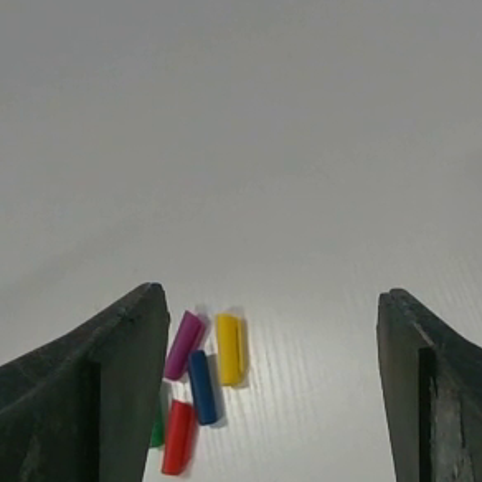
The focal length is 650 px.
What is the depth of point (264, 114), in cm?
43.0
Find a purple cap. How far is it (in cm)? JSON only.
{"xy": [190, 332], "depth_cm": 39.0}
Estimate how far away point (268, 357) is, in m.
0.37
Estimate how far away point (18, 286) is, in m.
0.47
